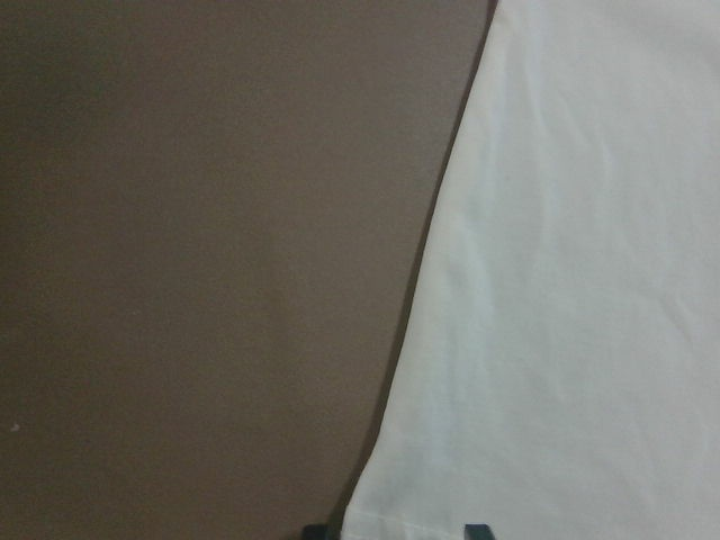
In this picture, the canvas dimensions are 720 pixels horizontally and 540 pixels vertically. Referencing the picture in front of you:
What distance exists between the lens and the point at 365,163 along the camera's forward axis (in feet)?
0.582

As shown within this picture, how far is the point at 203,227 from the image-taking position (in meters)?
0.159

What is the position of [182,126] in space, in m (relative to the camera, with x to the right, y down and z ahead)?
(-0.055, -0.046, 0.163)

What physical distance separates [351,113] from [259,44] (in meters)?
0.038

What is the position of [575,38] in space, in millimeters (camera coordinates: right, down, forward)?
(87, -95, 211)

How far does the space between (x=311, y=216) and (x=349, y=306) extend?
1.24 inches

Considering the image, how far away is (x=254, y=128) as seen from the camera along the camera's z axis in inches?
6.65

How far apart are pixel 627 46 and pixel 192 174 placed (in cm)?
18.4

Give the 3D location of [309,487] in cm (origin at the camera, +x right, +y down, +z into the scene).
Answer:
(-1.5, 6.3, 15.4)

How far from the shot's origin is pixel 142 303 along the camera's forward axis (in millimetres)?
151

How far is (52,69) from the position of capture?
155 mm

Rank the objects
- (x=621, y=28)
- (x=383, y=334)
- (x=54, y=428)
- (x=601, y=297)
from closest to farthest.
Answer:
(x=54, y=428)
(x=383, y=334)
(x=601, y=297)
(x=621, y=28)

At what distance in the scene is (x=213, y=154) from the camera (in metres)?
0.164

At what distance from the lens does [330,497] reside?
15.5 centimetres

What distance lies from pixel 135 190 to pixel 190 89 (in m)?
0.037

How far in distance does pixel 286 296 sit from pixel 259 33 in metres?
0.089

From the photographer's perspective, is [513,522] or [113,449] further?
[513,522]

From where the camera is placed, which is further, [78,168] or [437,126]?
[437,126]

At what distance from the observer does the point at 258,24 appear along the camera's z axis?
0.176 meters

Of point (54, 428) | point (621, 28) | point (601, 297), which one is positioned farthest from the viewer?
point (621, 28)

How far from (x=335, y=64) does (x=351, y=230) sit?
0.193ft

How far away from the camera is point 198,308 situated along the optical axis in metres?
0.155
